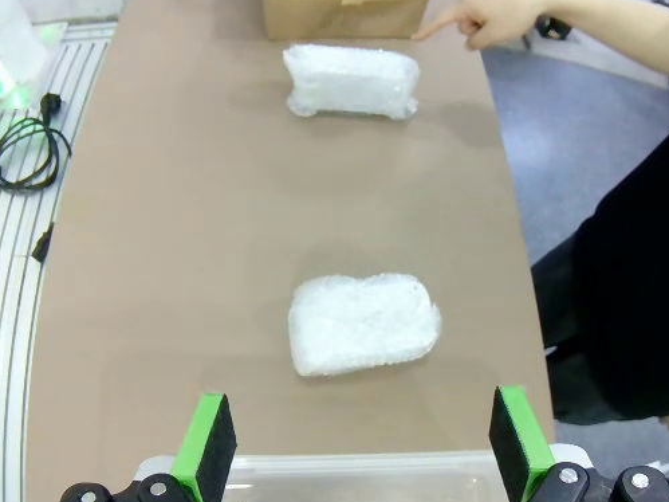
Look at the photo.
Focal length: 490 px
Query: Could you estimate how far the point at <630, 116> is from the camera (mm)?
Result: roughly 2115 millimetres
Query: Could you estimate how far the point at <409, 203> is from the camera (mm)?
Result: roughly 605 millimetres
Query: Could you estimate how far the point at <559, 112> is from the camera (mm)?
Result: roughly 2007 millimetres
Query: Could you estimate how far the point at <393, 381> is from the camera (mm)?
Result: roughly 511 millimetres
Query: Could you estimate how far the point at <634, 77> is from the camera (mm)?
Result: roughly 2265 millimetres
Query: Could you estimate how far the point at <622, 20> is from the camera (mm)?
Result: roughly 471 millimetres
